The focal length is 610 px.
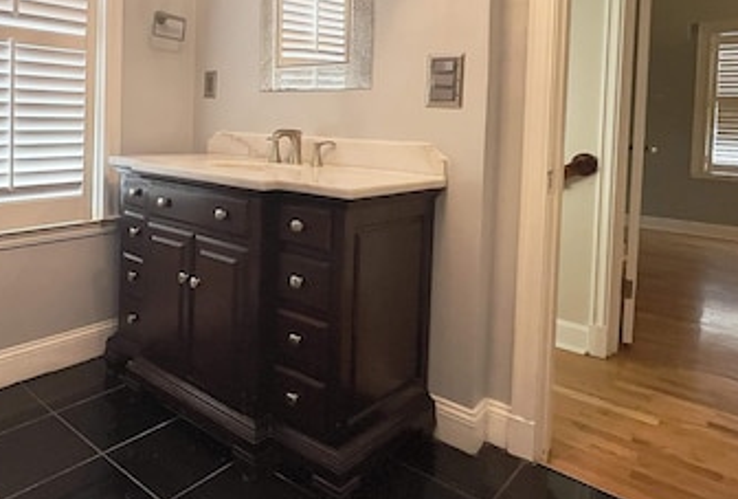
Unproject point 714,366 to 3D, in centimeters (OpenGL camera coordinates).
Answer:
(155, -51, -327)

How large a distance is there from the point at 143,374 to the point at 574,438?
5.16ft

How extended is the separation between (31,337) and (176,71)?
1.38 m

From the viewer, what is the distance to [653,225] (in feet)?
23.9

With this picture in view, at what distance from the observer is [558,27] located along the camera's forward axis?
2.00m

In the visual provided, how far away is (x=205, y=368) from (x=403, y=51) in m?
1.31

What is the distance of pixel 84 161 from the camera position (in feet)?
7.89

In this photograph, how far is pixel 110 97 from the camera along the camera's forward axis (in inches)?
95.9

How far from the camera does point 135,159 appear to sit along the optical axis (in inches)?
88.3

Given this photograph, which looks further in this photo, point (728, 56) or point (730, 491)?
point (728, 56)

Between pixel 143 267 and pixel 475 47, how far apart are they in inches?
57.0

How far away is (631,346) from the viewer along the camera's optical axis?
11.3 feet

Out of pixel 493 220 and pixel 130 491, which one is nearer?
pixel 130 491

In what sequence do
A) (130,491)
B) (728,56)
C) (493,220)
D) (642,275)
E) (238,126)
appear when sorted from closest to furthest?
(130,491)
(493,220)
(238,126)
(642,275)
(728,56)

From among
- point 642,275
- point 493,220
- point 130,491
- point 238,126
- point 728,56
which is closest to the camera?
point 130,491

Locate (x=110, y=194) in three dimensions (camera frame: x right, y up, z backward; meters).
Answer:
(-1.16, 0.24, -2.53)

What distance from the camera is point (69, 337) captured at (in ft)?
8.08

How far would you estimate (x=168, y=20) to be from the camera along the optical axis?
2605 millimetres

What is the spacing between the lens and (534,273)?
84.3 inches

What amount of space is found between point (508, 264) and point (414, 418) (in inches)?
23.8

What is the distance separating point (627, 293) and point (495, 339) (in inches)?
56.1

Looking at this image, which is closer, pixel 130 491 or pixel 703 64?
pixel 130 491

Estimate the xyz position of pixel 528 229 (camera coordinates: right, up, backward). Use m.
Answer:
(0.49, 0.08, -2.13)
